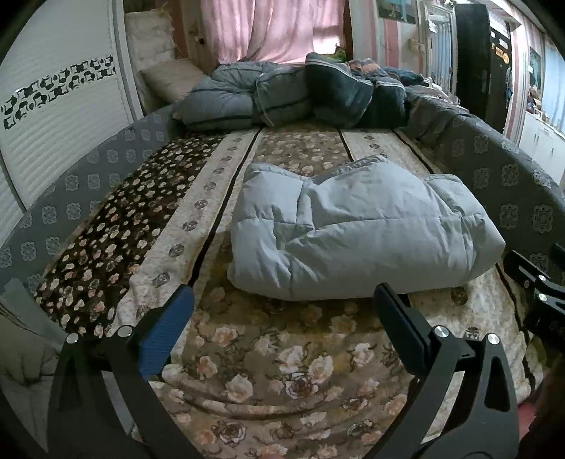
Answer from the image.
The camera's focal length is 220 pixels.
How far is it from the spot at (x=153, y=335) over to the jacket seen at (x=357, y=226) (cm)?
around 29.6 centimeters
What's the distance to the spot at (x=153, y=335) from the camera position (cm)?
around 7.1 centimeters
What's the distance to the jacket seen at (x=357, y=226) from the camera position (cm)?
around 31.3 centimeters
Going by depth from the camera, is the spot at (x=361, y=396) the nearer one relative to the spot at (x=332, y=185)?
yes
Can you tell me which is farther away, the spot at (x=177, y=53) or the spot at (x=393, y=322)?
the spot at (x=177, y=53)
